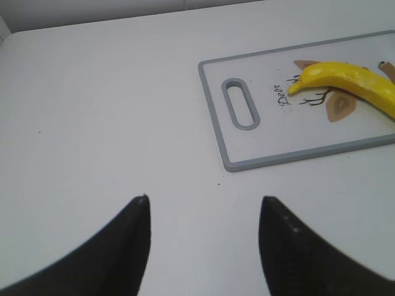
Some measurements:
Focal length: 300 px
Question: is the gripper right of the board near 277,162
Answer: No

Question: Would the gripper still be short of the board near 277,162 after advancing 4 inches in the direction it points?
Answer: Yes

